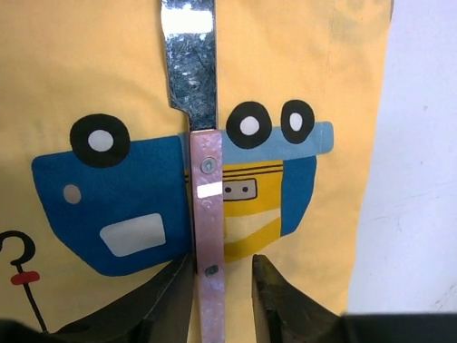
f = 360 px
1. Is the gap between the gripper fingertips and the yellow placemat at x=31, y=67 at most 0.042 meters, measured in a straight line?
no
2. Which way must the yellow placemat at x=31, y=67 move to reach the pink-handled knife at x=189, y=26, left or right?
right
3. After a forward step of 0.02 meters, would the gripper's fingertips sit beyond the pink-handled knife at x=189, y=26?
no
